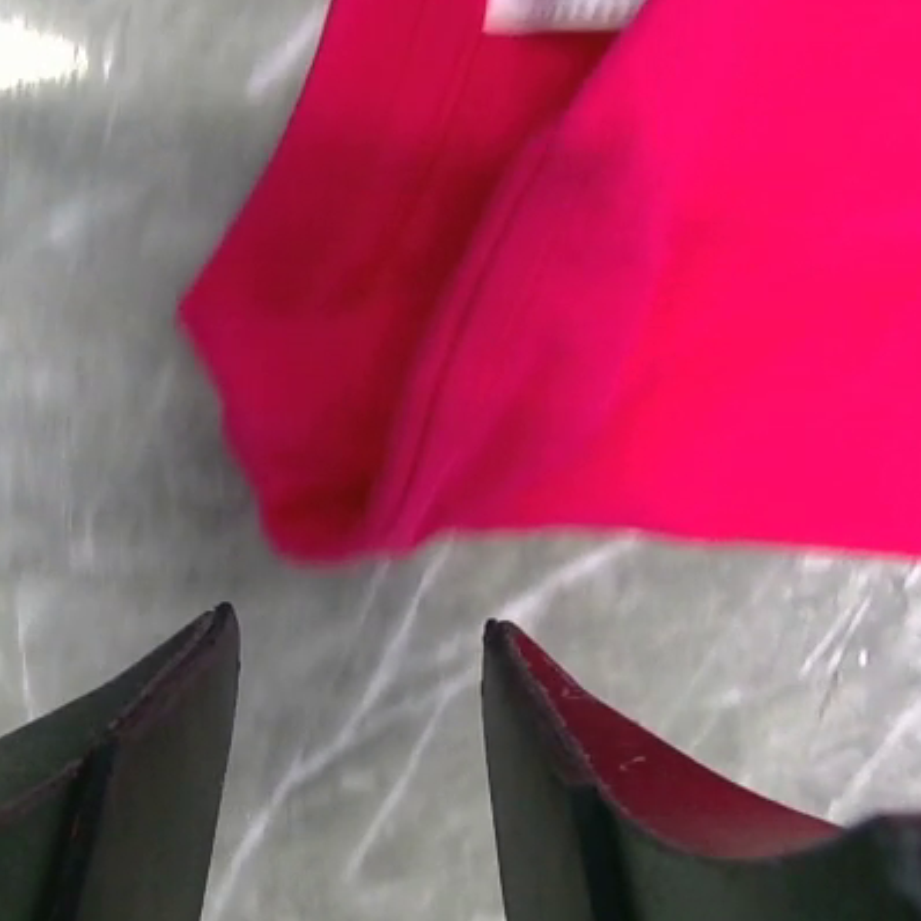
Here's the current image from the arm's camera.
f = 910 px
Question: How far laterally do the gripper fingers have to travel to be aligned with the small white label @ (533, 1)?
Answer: right by 2.9 cm

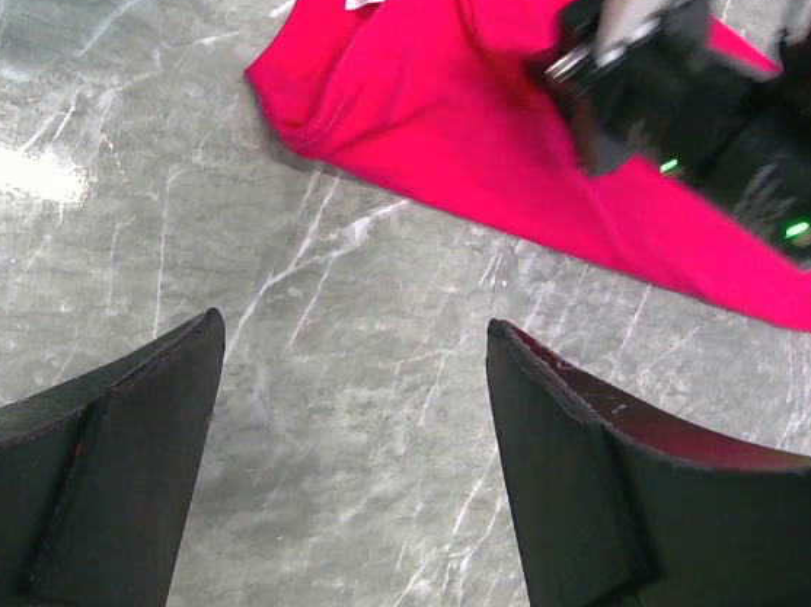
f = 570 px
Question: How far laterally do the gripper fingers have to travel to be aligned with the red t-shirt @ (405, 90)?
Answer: right by 2.0 cm

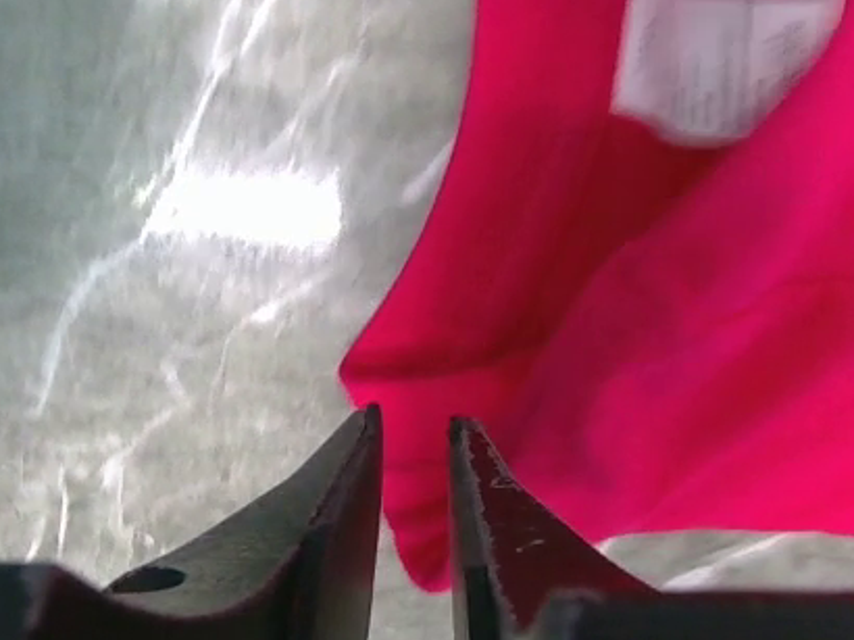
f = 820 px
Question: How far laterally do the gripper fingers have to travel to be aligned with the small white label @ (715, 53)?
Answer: right by 5.5 cm

